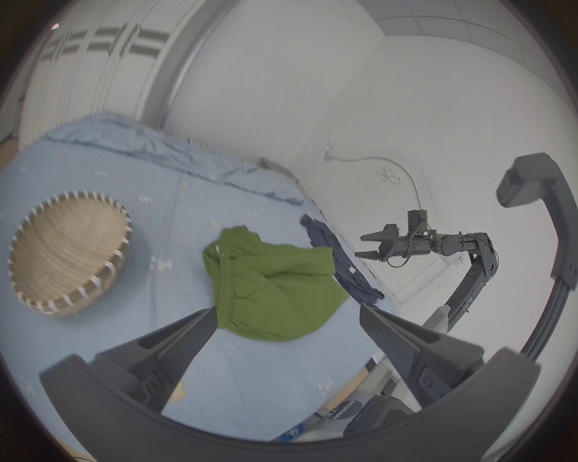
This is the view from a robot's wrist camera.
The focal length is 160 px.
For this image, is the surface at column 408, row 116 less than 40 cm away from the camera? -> Nope
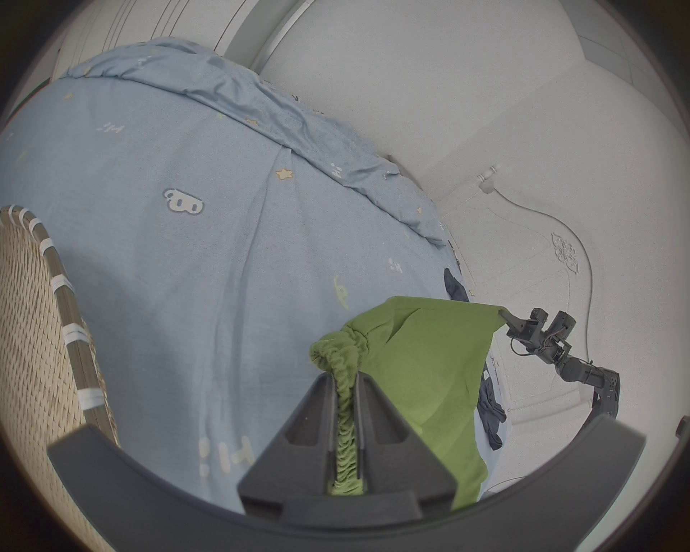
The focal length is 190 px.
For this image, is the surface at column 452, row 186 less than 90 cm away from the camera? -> Nope
